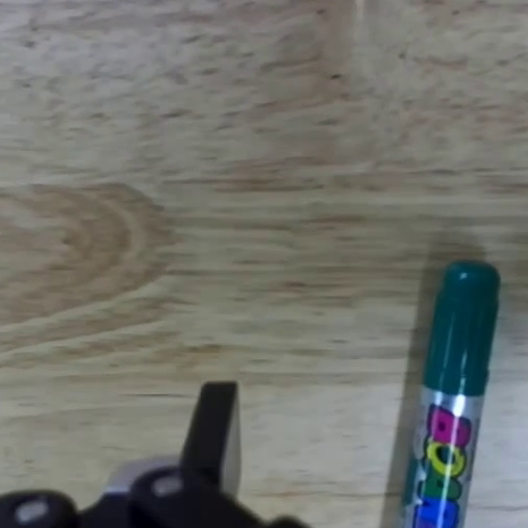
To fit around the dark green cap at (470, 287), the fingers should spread 1.6 cm.
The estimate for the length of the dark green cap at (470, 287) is 3.4 cm.
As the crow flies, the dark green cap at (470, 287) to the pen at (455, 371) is 2.2 cm.
